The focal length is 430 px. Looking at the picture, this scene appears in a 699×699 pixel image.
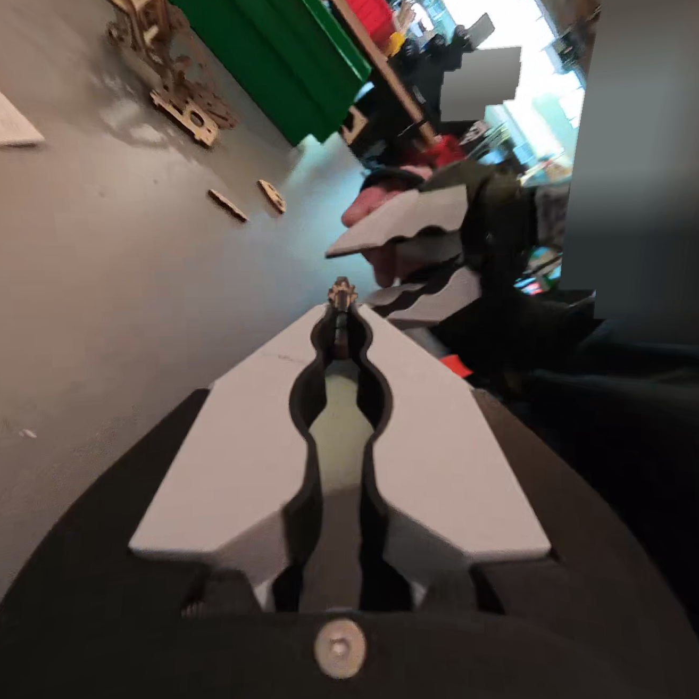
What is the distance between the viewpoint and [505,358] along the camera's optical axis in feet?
1.498

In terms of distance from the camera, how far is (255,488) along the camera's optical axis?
0.072m

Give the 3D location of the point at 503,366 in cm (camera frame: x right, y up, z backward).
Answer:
(16.5, -1.7, -45.9)

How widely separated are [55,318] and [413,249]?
0.708 feet

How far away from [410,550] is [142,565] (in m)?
0.040

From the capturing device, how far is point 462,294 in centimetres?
27.1

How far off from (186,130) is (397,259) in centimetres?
18.2

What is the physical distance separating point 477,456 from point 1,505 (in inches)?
5.14

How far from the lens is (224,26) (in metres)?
0.428

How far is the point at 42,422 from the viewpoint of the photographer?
0.139 m

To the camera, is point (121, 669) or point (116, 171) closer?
point (121, 669)

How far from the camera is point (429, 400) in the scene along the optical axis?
92 millimetres

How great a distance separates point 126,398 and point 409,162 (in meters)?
2.519

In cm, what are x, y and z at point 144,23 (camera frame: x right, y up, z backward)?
(-13.0, 20.9, -27.2)

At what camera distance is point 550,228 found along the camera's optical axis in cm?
28.5

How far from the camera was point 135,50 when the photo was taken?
259 millimetres

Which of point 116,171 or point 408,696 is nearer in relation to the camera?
point 408,696

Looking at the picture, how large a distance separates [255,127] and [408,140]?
1435 mm

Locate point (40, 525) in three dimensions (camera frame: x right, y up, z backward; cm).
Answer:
(-9.0, -5.2, -12.5)

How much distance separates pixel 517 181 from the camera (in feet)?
0.934
